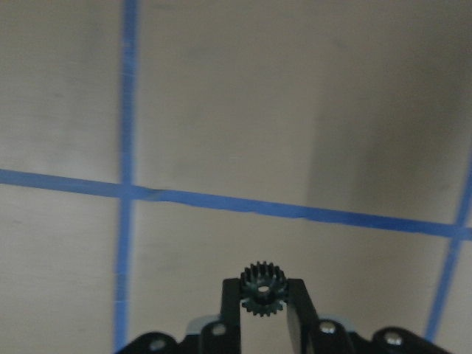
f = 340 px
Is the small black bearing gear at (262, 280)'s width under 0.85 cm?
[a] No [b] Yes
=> a
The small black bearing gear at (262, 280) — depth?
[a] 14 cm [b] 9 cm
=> a
